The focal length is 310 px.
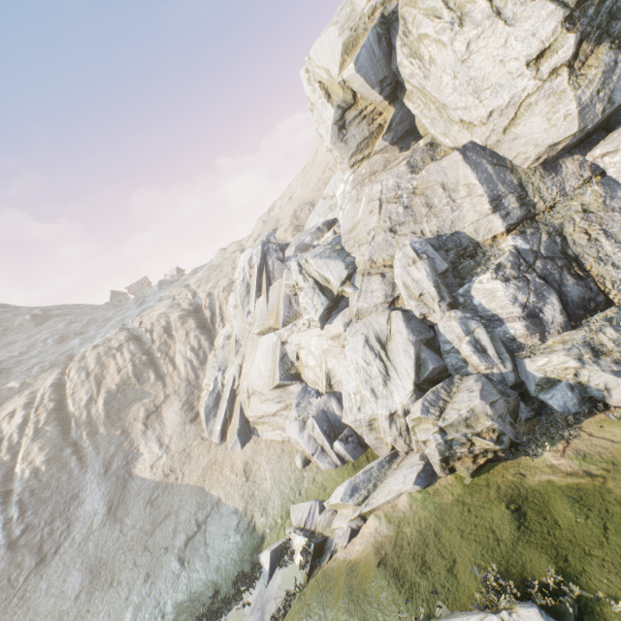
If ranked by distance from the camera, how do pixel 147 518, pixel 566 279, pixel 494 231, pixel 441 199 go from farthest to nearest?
pixel 147 518
pixel 441 199
pixel 494 231
pixel 566 279

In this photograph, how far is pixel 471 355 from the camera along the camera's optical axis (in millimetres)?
13195

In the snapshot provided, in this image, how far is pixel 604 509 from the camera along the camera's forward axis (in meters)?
7.77

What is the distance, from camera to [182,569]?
15.7 meters

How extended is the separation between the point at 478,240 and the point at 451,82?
303 inches

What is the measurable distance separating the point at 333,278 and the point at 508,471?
12829mm

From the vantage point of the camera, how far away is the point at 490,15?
12.9 metres

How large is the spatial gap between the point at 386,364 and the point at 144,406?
24303 mm

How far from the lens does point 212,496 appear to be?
18766 millimetres

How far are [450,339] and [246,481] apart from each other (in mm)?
14108

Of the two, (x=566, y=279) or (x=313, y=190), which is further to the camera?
(x=313, y=190)

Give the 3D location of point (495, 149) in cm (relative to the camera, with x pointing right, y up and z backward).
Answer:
(914, 794, -1536)

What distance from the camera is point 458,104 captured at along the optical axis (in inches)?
599

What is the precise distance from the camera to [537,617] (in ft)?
21.1

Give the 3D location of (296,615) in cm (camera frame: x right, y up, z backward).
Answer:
(-47, -1014, -1032)

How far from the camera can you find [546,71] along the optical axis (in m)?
12.3

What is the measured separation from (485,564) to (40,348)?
220ft

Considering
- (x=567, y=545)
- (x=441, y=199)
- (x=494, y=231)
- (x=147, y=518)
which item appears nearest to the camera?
(x=567, y=545)

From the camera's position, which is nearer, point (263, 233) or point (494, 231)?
point (494, 231)

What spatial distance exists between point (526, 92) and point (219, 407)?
25939 mm

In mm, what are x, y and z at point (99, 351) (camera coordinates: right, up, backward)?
(-25871, -5055, -38062)

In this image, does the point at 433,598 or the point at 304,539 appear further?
the point at 304,539

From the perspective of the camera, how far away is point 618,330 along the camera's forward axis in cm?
1084
